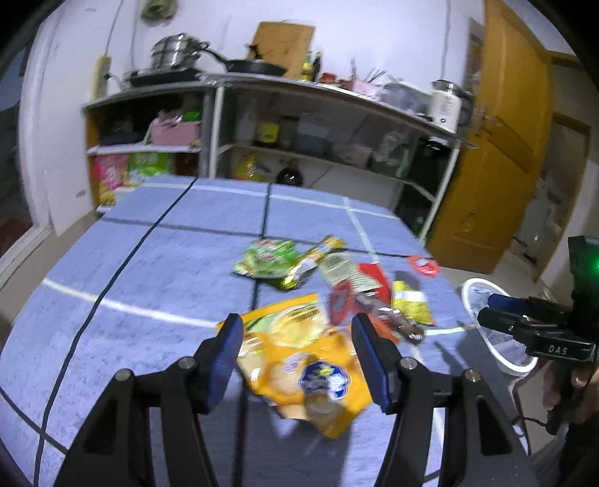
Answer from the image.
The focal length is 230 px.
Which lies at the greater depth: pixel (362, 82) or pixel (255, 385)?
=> pixel (362, 82)
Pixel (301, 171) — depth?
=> 1.259 m
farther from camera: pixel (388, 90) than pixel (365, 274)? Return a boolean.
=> true
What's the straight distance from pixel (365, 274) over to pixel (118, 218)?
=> 0.375 m
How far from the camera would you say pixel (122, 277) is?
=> 0.198 m
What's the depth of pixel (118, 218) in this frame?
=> 0.282 m
